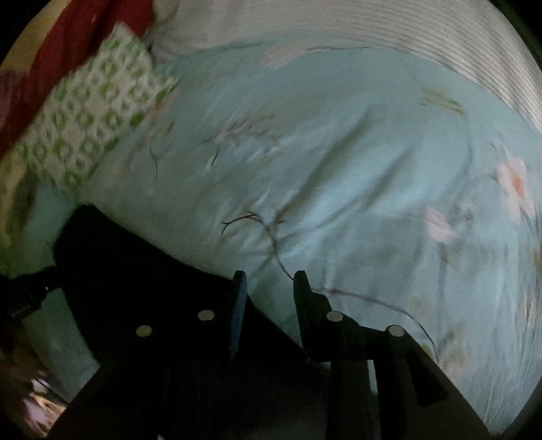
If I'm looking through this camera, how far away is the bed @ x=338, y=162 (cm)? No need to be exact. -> roughly 19 cm
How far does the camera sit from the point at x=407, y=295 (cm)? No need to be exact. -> roughly 13 cm
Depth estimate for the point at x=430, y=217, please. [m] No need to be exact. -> roughly 0.15 m
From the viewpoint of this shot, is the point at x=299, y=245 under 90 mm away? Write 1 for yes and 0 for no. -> 0
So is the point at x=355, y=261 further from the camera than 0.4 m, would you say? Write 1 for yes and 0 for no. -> 0
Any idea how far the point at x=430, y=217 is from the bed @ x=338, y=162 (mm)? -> roughly 103 mm
